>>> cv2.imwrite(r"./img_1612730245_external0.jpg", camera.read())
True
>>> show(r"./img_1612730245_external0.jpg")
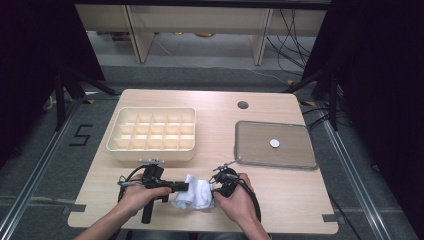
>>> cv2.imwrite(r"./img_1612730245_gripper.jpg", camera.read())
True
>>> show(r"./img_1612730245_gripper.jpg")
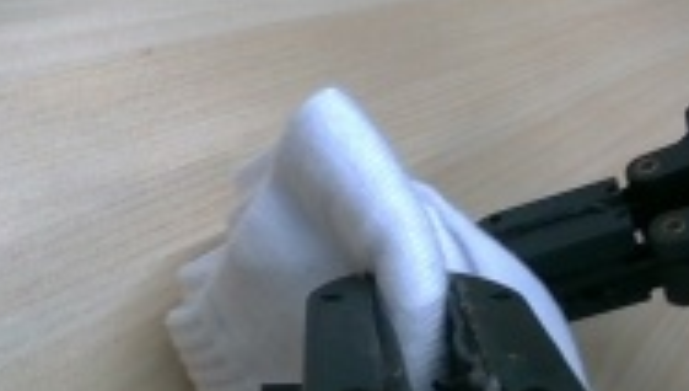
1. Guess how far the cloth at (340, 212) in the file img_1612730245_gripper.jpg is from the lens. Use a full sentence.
The cloth at (340, 212) in the file img_1612730245_gripper.jpg lies at roughly 106 millimetres from the camera.
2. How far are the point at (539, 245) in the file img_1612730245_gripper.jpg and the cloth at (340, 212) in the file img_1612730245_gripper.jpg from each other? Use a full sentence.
The estimated distance from the cloth at (340, 212) in the file img_1612730245_gripper.jpg to the point at (539, 245) in the file img_1612730245_gripper.jpg is 87 millimetres.
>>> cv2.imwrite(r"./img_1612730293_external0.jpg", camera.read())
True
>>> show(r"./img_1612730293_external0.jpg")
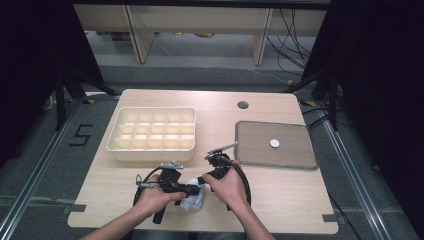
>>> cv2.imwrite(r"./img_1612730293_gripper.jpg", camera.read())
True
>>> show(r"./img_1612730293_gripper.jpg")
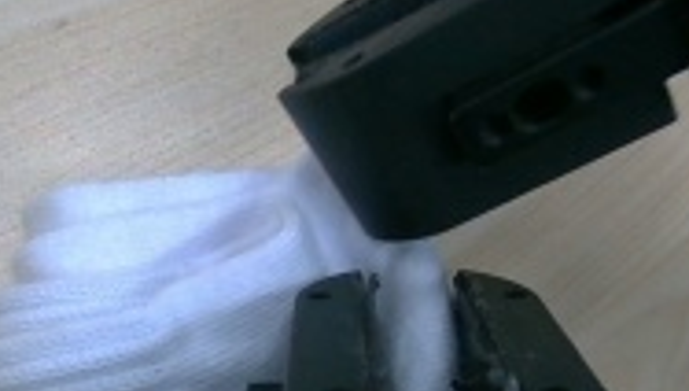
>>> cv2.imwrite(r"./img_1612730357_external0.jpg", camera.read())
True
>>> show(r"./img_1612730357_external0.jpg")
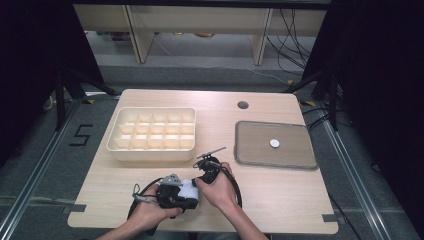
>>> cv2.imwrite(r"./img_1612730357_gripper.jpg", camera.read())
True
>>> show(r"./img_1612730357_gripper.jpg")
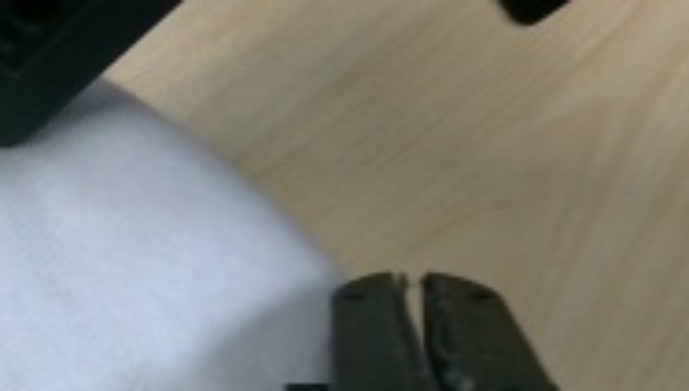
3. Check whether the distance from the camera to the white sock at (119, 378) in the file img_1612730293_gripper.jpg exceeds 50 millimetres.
yep
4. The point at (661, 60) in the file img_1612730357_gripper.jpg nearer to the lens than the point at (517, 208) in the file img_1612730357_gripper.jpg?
nope
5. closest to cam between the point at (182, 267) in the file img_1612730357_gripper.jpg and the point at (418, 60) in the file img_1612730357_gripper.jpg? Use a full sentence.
Checking the point at (182, 267) in the file img_1612730357_gripper.jpg against the point at (418, 60) in the file img_1612730357_gripper.jpg, the one with less depth is the point at (182, 267) in the file img_1612730357_gripper.jpg.
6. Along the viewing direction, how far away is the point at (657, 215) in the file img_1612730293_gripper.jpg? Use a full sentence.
The distance between the lens and the point at (657, 215) in the file img_1612730293_gripper.jpg is 220 millimetres.
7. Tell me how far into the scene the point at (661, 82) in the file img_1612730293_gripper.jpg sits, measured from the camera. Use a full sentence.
The distance between the camera and the point at (661, 82) in the file img_1612730293_gripper.jpg comes out to 90 millimetres.
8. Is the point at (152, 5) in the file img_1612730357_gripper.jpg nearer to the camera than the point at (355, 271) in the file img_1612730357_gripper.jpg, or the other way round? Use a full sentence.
In the depth comparison of the point at (355, 271) in the file img_1612730357_gripper.jpg and the point at (152, 5) in the file img_1612730357_gripper.jpg, the closer one is the point at (152, 5) in the file img_1612730357_gripper.jpg.
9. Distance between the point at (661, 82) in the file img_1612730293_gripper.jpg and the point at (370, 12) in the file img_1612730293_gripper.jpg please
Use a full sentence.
The actual distance between the point at (661, 82) in the file img_1612730293_gripper.jpg and the point at (370, 12) in the file img_1612730293_gripper.jpg is close to 34 millimetres.
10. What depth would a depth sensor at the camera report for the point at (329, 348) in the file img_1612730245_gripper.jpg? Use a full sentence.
From the lens, the point at (329, 348) in the file img_1612730245_gripper.jpg is about 86 millimetres away.
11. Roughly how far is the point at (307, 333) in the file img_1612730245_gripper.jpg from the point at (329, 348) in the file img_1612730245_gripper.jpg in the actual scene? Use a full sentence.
The distance separating the point at (307, 333) in the file img_1612730245_gripper.jpg and the point at (329, 348) in the file img_1612730245_gripper.jpg is roughly 4 millimetres.
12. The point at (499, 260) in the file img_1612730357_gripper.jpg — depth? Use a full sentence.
The z-distance from the camera to the point at (499, 260) in the file img_1612730357_gripper.jpg is 170 millimetres.
